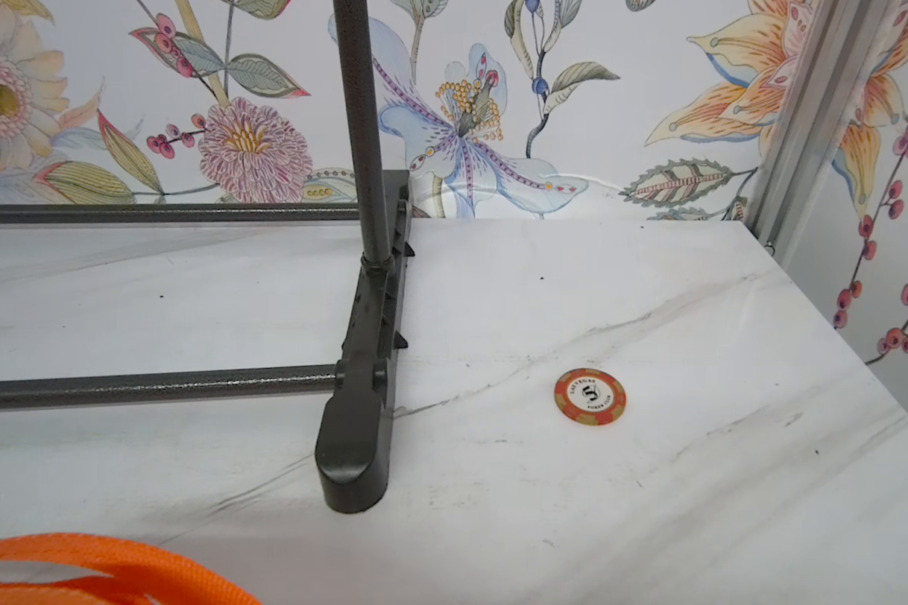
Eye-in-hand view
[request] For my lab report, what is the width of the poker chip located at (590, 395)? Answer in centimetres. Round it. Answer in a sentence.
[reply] In reality, the poker chip located at (590, 395) is 4 centimetres wide.
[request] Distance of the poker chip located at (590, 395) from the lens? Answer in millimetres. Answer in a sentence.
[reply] The distance from the camera to the poker chip located at (590, 395) is 279 millimetres.
